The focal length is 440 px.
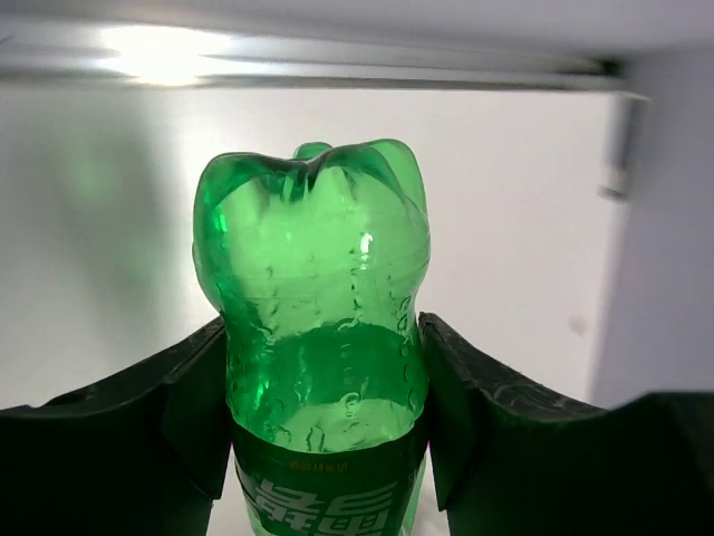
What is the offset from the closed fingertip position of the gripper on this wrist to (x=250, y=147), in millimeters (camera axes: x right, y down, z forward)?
(-57, -95, 127)

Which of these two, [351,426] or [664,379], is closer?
[351,426]

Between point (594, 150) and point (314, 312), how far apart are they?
49.4 cm

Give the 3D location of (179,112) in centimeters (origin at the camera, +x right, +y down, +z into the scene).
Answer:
(-9.7, -9.2, 25.0)

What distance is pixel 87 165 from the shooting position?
9.15 inches

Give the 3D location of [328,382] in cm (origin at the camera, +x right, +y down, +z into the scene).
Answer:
(-0.4, 2.4, 9.7)

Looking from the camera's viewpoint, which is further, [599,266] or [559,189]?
[599,266]

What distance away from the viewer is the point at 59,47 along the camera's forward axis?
216 millimetres

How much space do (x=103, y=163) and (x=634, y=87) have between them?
0.522 meters

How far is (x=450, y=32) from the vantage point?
321mm

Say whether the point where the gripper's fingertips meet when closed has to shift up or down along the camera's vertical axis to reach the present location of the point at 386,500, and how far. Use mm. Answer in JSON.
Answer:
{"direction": "down", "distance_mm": 35}

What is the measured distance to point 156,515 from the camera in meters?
0.081

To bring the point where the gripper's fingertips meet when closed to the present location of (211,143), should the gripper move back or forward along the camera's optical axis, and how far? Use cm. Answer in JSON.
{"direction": "forward", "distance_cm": 11.4}

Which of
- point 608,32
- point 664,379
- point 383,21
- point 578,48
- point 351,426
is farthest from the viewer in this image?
point 664,379

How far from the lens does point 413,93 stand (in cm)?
33.4

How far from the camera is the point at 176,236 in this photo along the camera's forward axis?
266 millimetres

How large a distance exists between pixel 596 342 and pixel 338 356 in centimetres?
57.9

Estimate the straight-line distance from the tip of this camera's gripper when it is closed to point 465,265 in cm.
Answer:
28.8

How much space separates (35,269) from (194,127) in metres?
0.116

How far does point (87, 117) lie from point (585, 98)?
1.487ft

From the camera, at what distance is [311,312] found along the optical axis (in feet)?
0.318

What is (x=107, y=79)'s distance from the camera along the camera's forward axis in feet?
0.752

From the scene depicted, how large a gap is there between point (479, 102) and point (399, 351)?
1.077ft

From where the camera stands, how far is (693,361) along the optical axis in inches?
18.96

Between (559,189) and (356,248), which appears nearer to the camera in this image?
(356,248)

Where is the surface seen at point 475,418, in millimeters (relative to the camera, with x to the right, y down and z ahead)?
(24, 27, 82)

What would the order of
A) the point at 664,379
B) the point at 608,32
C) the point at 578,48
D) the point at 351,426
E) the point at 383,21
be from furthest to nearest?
the point at 664,379 → the point at 578,48 → the point at 608,32 → the point at 383,21 → the point at 351,426
